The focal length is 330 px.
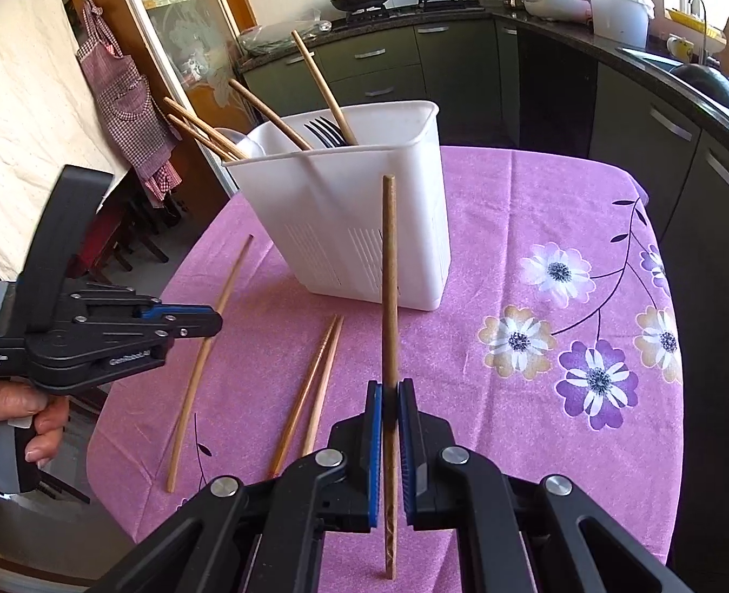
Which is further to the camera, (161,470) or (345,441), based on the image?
(161,470)

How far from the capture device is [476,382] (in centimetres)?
23.2

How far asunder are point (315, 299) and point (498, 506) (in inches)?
11.02

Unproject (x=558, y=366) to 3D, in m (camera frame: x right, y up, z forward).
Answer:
(0.148, -0.052, 0.219)

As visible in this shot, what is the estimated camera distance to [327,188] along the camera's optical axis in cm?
19.5

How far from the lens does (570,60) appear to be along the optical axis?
2.226ft

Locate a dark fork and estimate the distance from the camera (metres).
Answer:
(326, 128), 0.218 metres

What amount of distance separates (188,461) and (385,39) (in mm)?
1729

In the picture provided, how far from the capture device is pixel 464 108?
5.081 ft

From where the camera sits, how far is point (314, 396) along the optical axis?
0.261 metres

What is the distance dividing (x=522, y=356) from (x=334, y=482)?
0.671ft

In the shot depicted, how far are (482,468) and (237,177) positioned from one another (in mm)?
224

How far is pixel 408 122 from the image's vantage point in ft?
0.639

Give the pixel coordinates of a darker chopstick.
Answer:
(390, 259)

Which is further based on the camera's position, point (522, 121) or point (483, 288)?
point (522, 121)

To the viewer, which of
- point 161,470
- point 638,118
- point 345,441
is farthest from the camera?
point 638,118

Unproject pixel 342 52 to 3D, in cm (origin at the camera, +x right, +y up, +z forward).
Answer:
(-12.8, 119.3, 131.2)

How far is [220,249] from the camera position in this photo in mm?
427

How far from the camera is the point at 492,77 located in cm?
137.4
